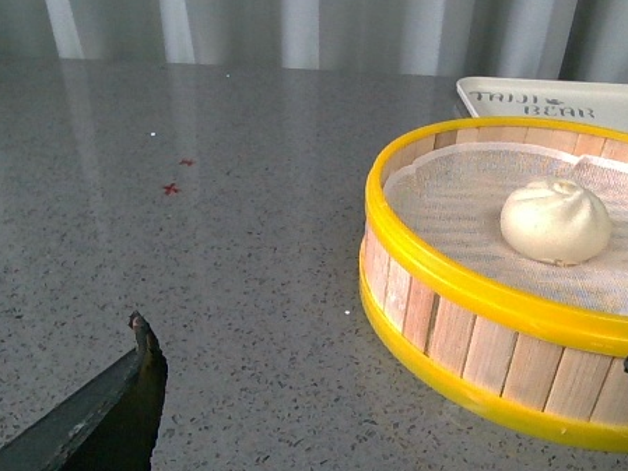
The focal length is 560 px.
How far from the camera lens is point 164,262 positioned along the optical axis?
33.9cm

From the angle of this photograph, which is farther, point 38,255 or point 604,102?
point 604,102

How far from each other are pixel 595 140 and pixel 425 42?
36.9 centimetres

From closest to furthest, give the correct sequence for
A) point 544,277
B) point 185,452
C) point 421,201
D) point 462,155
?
point 185,452 < point 544,277 < point 421,201 < point 462,155

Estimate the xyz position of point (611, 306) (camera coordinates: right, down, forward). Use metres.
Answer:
(0.145, 0.035, 0.262)

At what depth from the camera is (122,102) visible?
0.599 meters

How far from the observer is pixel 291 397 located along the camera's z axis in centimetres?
24.8

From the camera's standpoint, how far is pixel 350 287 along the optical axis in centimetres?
31.7

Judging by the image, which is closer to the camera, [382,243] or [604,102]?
[382,243]

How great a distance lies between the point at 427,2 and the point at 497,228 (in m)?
0.434

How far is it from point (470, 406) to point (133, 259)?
213 millimetres

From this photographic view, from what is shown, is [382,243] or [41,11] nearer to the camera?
[382,243]

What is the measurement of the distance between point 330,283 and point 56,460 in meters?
0.254

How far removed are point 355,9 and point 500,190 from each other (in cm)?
41.4

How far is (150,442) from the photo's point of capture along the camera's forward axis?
0.093m

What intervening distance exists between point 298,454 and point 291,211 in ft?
0.652

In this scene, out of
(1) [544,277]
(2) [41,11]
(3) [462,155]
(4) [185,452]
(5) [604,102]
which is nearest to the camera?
(4) [185,452]

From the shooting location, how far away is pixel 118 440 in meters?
0.082

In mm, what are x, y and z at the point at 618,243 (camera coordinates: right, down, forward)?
(176, 5, 311)

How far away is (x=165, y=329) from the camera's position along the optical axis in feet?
0.942

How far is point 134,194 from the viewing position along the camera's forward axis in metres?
0.414

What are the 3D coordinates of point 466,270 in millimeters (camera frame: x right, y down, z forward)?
(61, 14, 221)

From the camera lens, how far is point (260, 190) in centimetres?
41.9
